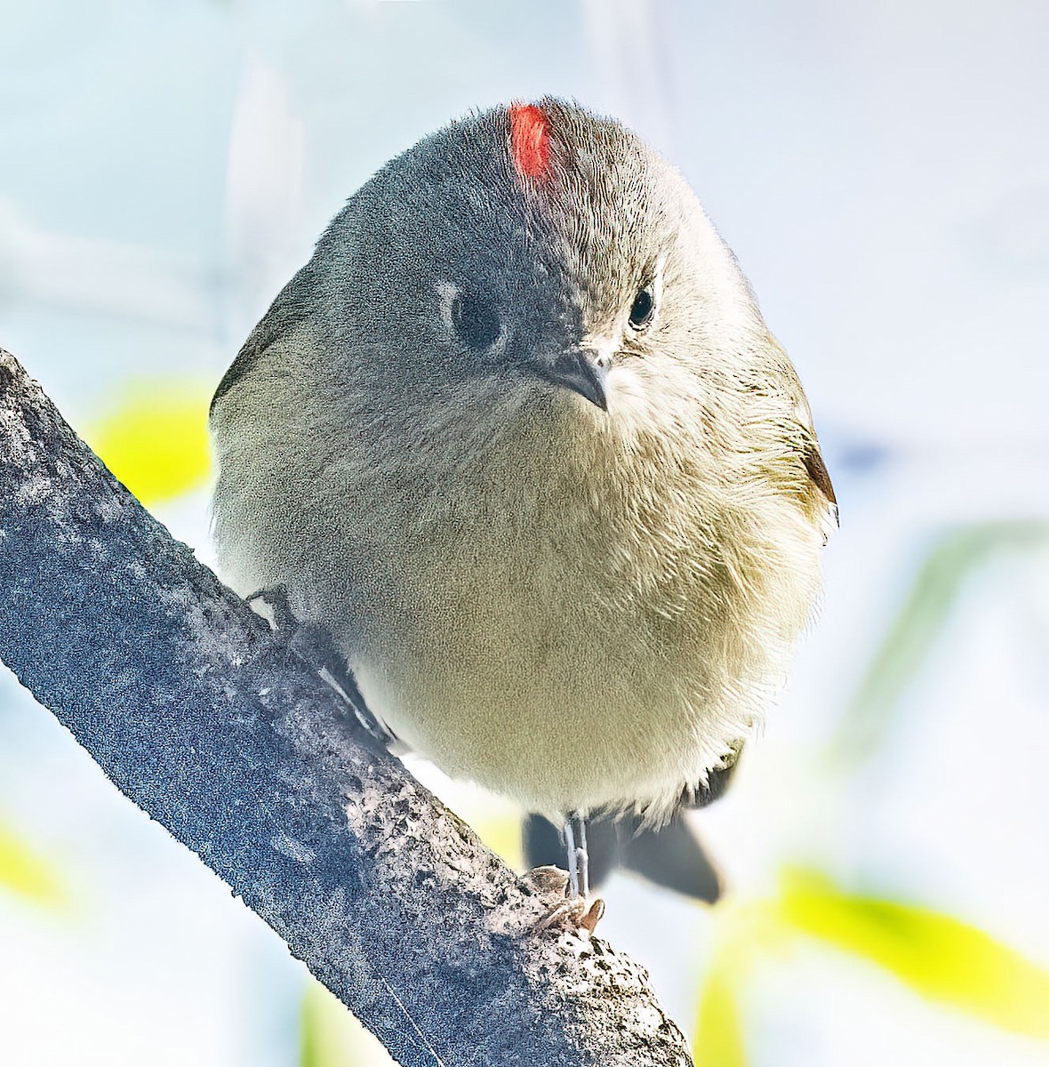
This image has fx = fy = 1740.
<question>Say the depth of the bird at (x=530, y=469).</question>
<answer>Somewhere near 14.3 centimeters.</answer>
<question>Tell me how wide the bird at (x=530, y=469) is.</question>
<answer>About 5.2 centimeters, judging by the image.</answer>
